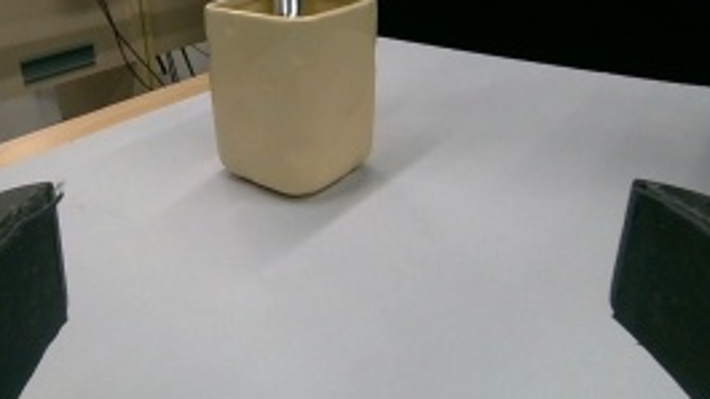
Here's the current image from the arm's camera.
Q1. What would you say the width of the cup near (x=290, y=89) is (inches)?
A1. approximately 3.9 inches

